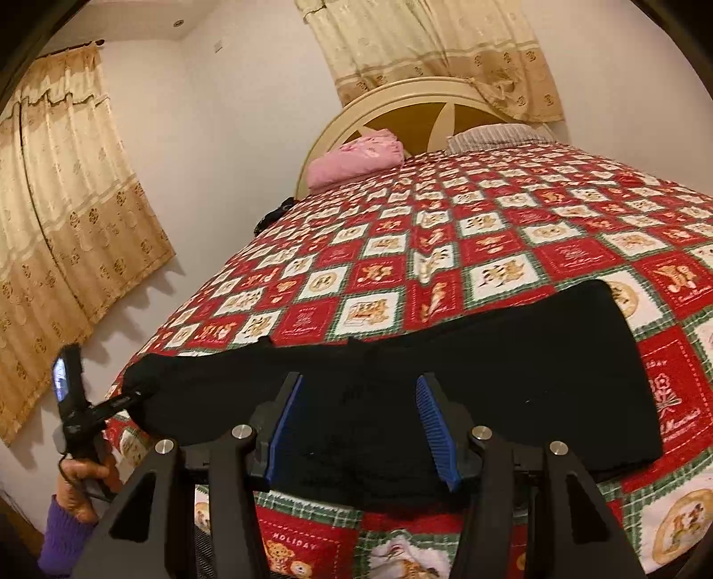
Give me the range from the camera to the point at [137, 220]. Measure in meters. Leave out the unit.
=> 1.133
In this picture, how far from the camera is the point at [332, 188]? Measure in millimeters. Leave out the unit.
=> 1479
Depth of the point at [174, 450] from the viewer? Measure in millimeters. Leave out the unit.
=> 61
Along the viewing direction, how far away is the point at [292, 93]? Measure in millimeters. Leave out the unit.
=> 1531
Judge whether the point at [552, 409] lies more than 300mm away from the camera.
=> No.
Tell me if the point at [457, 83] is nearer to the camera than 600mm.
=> No.
